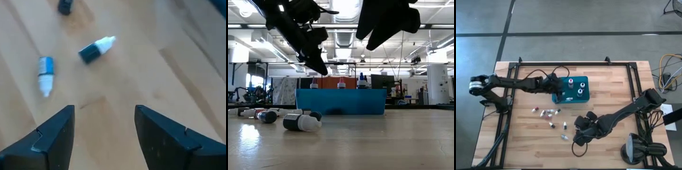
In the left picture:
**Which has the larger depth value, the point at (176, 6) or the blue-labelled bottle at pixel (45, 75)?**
The point at (176, 6) lies farther out.

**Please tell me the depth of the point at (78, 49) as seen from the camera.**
Around 237 mm.

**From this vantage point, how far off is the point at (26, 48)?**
I'd say 236 mm.

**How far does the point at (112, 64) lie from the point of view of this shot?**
235 mm from the camera.

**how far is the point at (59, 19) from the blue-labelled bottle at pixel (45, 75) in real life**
I'd say 82 mm.

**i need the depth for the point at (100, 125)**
Roughly 221 mm from the viewpoint.

